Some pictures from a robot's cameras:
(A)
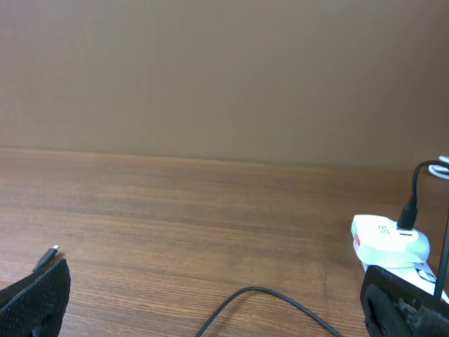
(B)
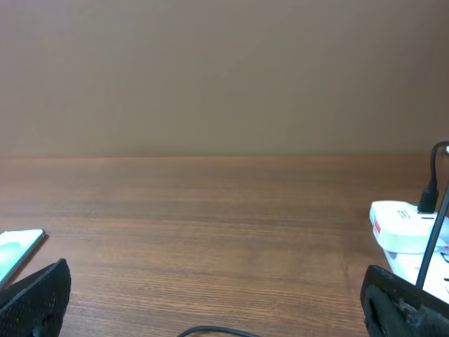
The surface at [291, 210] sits 0.45 meters from the camera.
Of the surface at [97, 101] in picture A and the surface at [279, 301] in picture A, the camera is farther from the surface at [97, 101] in picture A.
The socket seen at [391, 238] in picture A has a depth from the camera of 0.32 meters.
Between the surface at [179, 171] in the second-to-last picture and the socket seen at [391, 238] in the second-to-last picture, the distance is 0.38 meters.
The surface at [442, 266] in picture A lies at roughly 0.34 meters from the camera.
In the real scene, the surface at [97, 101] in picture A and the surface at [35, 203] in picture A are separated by 0.25 meters, point to point.
